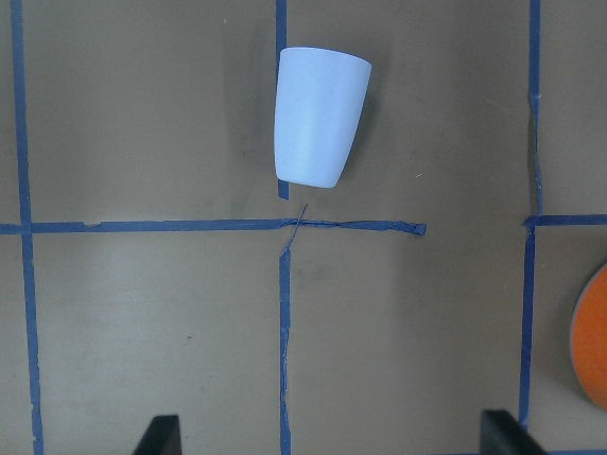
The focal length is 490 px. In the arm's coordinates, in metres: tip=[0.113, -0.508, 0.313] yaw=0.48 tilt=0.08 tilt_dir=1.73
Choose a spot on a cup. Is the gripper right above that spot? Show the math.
Cup: pixel (323, 83)
Spot straight below the gripper: (297, 298)
Error right in the picture: about 0.021 m
Error up in the picture: about 0.182 m
Picture right, in the arm's axes = (cos(yaw), sin(yaw)) = (cos(0.48), sin(0.48)) = (0.887, 0.462)
Picture up, in the arm's axes = (-sin(yaw), cos(yaw)) = (-0.462, 0.887)
Move = error right * picture right + error up * picture up = 0.021 * (0.887, 0.462) + 0.182 * (-0.462, 0.887) = (-0.065, 0.171) m
Target = tip + move = (0.113, -0.508) + (-0.065, 0.171) = (0.048, -0.337) m
Length of the move = sqrt((-0.065)^2 + 0.171^2) = 0.183 m
Lined up (within 0.02 m)? 0.183 >= 0.02, so no
